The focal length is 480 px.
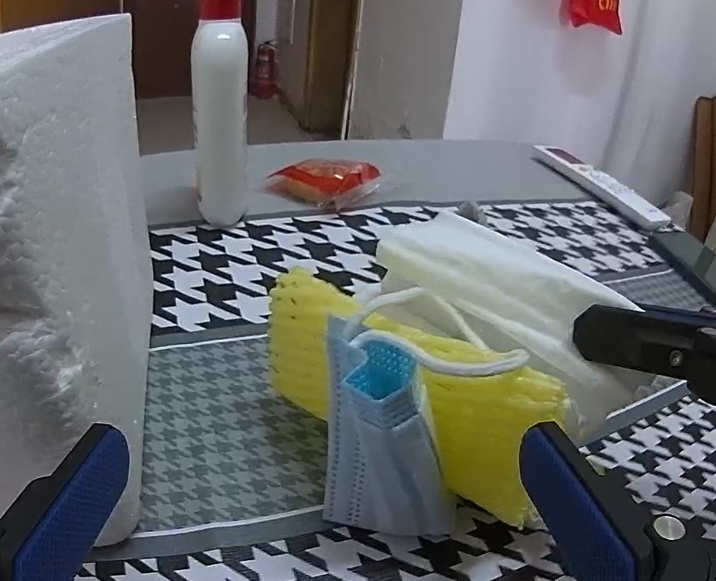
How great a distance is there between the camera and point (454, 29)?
48.02 inches

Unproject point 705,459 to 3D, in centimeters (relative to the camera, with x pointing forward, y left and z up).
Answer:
(20.1, -19.4, -9.3)

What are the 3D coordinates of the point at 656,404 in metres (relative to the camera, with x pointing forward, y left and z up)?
(0.233, -0.175, -0.066)

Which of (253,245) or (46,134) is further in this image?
(253,245)

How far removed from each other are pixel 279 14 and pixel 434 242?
3683mm

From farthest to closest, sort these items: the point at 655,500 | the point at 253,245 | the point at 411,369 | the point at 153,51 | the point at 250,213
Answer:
the point at 153,51
the point at 250,213
the point at 253,245
the point at 655,500
the point at 411,369

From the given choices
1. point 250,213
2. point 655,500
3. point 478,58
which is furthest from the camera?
point 478,58

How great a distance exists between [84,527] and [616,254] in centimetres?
41.7

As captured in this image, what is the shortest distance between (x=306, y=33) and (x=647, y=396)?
285.0 cm

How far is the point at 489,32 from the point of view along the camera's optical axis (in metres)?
1.225

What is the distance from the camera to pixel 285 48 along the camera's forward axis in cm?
303.7

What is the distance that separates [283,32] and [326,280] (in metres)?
3.386

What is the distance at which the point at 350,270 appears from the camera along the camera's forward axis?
1.007 feet

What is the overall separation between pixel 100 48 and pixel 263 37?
378.6 centimetres

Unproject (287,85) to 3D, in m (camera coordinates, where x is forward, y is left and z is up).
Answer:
(3.121, 0.480, 1.446)

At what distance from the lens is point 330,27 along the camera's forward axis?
8.005 feet

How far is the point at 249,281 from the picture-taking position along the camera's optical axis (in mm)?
286

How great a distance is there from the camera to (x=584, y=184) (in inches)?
18.96

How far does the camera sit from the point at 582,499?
0.260 ft

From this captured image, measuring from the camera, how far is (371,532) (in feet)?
0.547

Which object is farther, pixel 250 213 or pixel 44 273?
pixel 250 213

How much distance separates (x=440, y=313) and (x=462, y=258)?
0.076 feet

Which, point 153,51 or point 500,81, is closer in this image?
point 500,81
